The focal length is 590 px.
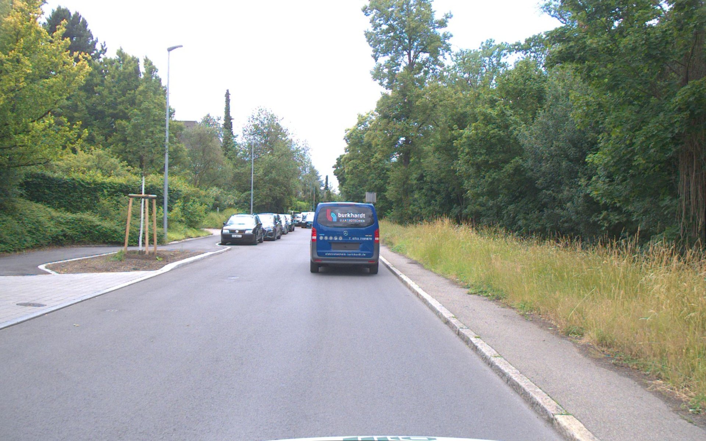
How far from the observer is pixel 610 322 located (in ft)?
23.1

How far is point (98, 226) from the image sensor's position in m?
22.0

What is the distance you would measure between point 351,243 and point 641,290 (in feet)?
27.9

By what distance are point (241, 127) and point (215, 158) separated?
70.5ft

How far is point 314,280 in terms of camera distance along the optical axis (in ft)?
47.2

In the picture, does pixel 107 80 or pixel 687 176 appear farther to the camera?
pixel 107 80

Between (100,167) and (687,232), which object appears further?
(100,167)

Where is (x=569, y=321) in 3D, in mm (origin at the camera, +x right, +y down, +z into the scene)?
(2771, 1303, 7796)

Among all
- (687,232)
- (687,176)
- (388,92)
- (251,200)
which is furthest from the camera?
(251,200)

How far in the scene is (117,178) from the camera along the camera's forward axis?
28.1m

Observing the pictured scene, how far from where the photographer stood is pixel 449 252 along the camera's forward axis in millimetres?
18693

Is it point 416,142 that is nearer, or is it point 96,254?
point 96,254

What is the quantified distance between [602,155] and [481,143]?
12042 mm

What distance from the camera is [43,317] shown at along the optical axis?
28.4 ft

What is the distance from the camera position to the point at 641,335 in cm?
624

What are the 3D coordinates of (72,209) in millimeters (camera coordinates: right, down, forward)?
(-11432, -294, 23739)

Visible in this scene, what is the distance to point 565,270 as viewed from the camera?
9.67 meters

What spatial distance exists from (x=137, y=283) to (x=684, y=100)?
13168 mm

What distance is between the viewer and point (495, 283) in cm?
1184

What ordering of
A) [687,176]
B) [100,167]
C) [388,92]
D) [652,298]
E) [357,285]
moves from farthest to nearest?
1. [388,92]
2. [100,167]
3. [687,176]
4. [357,285]
5. [652,298]

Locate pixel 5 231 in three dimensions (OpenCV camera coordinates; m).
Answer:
(-10.69, 0.42, 17.99)

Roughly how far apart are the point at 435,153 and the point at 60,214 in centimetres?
3578

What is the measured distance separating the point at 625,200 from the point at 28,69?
17.5 m
